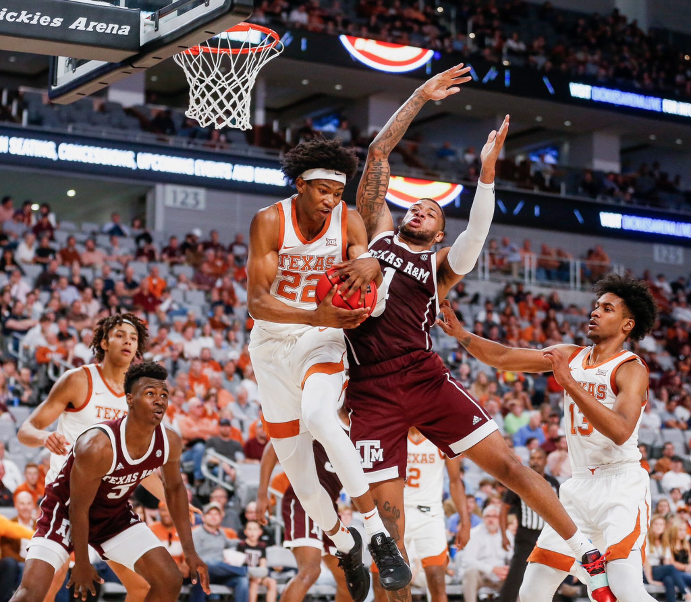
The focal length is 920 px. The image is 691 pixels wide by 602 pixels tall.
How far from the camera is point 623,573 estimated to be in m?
5.16

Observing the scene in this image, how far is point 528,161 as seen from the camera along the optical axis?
73.5 feet

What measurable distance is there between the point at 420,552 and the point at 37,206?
59.2 ft

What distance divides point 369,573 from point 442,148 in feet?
54.4

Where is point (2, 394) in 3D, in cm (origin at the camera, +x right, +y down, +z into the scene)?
(-397, 108, 1068)

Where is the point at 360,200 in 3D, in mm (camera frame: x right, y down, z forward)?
(95, -624, 5750)

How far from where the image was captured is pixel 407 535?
26.2 feet

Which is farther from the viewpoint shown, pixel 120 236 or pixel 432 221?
pixel 120 236

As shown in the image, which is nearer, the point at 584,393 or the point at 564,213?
the point at 584,393

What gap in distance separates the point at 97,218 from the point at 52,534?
1866 cm

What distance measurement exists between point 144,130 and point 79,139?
127 centimetres

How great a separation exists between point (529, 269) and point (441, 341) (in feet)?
15.9

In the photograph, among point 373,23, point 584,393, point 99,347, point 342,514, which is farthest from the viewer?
point 373,23

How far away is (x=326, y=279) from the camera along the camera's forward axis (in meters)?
4.82

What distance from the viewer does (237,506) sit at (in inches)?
391

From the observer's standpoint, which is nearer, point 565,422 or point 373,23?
point 565,422

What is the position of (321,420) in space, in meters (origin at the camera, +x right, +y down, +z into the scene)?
(-0.12, 0.62, 4.76)

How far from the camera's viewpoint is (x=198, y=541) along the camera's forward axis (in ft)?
29.0

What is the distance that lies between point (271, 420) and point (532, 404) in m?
10.8

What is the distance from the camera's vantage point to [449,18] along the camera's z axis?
23.4m

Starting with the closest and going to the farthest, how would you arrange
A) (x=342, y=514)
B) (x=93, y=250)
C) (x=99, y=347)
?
1. (x=99, y=347)
2. (x=342, y=514)
3. (x=93, y=250)

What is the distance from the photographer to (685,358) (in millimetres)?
19578

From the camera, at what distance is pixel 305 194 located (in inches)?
201
